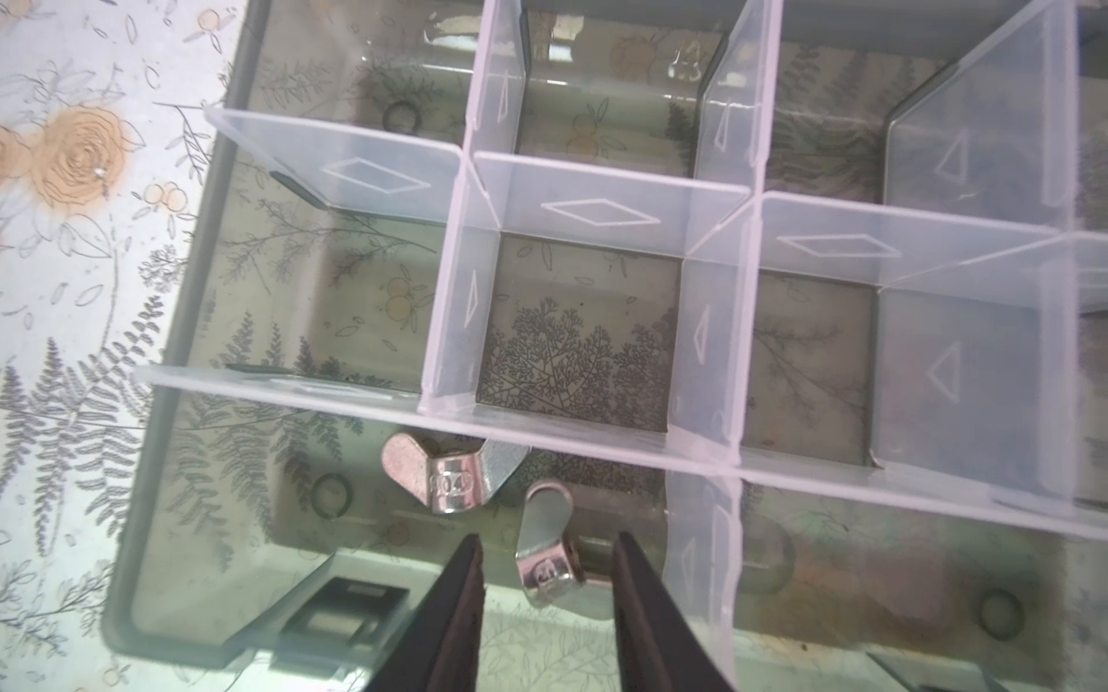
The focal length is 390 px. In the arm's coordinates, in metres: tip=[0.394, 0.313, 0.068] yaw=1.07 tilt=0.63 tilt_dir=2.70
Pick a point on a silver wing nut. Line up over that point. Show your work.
Silver wing nut: at (549, 563)
Spot straight below the gripper: (546, 524)
Error right in the picture ≈ 0.001 m
Error up in the picture ≈ -0.011 m
Picture right, in the arm's axes = (cos(yaw), sin(yaw)) = (cos(1.07), sin(1.07)) = (0.480, 0.877)
Picture up, in the arm's axes = (-sin(yaw), cos(yaw)) = (-0.877, 0.480)
Move = error right × picture right + error up × picture up = 0.001 × (0.480, 0.877) + (-0.011) × (-0.877, 0.480) = (0.010, -0.004) m
Target = tip + move = (0.394, 0.313) + (0.010, -0.004) = (0.404, 0.309) m
Length of the move = √(0.010² + (-0.004)²) = 0.011 m
Lined up before the move (within 0.02 m)? 0.011 < 0.02, so yes
